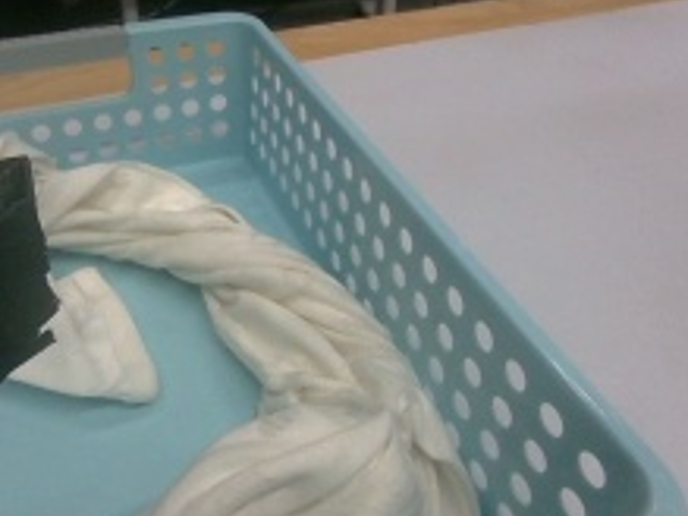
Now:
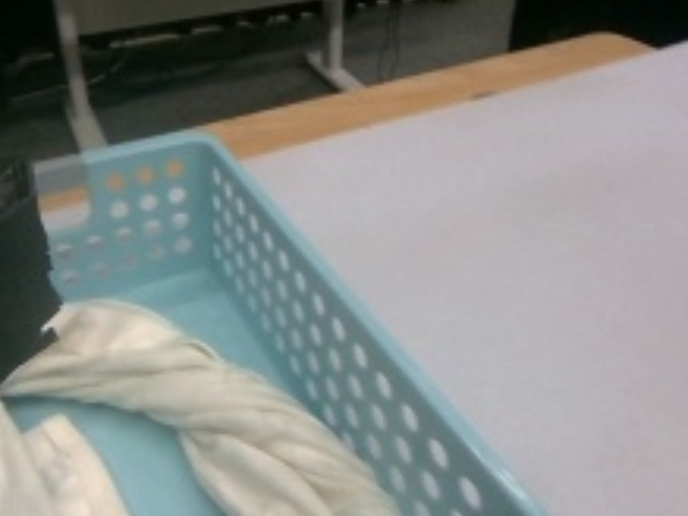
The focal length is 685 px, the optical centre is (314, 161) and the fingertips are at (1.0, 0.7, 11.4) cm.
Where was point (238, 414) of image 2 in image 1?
[260, 271]
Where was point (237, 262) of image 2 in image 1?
[271, 143]
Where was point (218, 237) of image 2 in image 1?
[254, 121]
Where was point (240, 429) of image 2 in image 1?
[261, 285]
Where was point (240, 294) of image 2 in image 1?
[272, 176]
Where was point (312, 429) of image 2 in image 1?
[331, 288]
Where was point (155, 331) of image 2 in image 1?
[185, 199]
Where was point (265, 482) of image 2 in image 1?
[282, 334]
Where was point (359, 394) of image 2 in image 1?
[402, 283]
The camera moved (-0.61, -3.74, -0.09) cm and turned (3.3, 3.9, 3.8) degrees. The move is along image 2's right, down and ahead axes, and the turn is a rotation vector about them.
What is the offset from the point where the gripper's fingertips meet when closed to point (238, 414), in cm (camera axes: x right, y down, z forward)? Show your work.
Match in image 1: (260, 271)
Lens distortion: small
With the camera's turn undone = (260, 271) rotated by (-3.3, -3.9, -3.8) degrees = (221, 318)
Parallax in y = 318 − 414 = -96 px
Pixels from centre = 318 − 161 = 157 px
Depth = (focal length × move down − pixels from centre × move ahead) ÷ parallax = (685 × (-3.74) − 157 × (-0.09)) ÷ (-96) = (-2561.9 − (-14.13)) ÷ (-96) = -2547.77 ÷ (-96) = 26.5 cm
Right of the camera = (x − centre x) × depth ÷ focal length = (238 − 314) × 26.5 ÷ 685 = -2.9 cm
Down from the camera = (y − centre y) × depth ÷ focal length = (414 − 161) × 26.5 ÷ 685 = 9.8 cm
Offset = (right, down, depth) − fingertips = (-2.9, 9.8, 26.5) − (1.0, 0.7, 11.4) = (-3.9, 9.1, 15.1) cm
Between the fingers? no
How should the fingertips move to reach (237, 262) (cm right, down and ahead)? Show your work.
Match in image 1: (271, 143)
Lens distortion: small
With the camera's turn undone = (271, 143) rotated by (-3.3, -3.9, -3.8) degrees = (224, 187)
Parallax in y = 187 − 262 = -75 px
Pixels from centre = 187 − 161 = 26 px
Depth = (focal length × move down − pixels from centre × move ahead) ÷ parallax = (685 × (-3.74) − 26 × (-0.09)) ÷ (-75) = (-2561.9 − (-2.34)) ÷ (-75) = -2559.56 ÷ (-75) = 34.1 cm
Right of the camera = (x − centre x) × depth ÷ focal length = (237 − 314) × 34.1 ÷ 685 = -3.8 cm
Down from the camera = (y − centre y) × depth ÷ focal length = (262 − 161) × 34.1 ÷ 685 = 5.0 cm
Offset = (right, down, depth) − fingertips = (-3.8, 5.0, 34.1) − (1.0, 0.7, 11.4) = (-4.8, 4.3, 22.7) cm
Between the fingers? no
